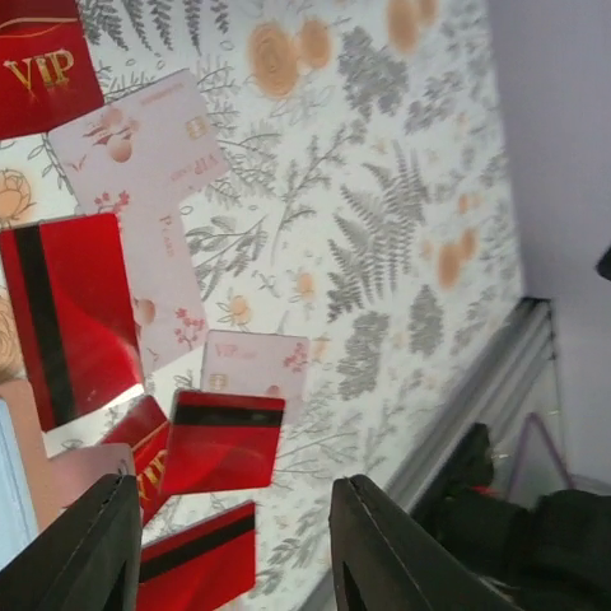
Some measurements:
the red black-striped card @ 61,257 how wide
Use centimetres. 5.2 cm
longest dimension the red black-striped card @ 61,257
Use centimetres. 8.5 cm
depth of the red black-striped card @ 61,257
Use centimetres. 23.0 cm
